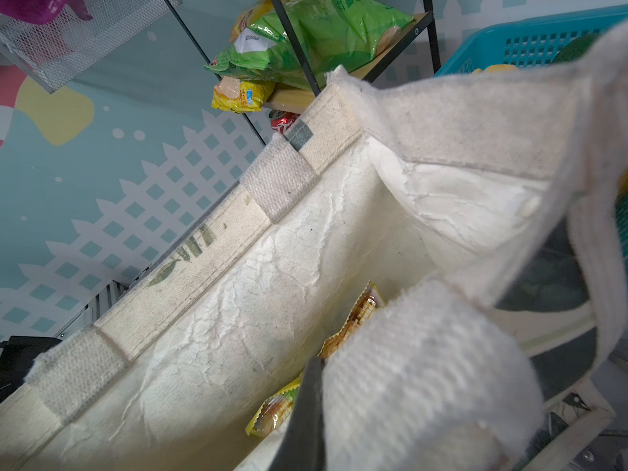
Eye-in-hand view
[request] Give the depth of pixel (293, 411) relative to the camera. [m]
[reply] 0.072 metres
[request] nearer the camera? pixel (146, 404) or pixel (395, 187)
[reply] Pixel (395, 187)
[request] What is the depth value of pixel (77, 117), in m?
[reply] 0.536 metres
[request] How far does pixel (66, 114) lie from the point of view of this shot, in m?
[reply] 0.526 metres
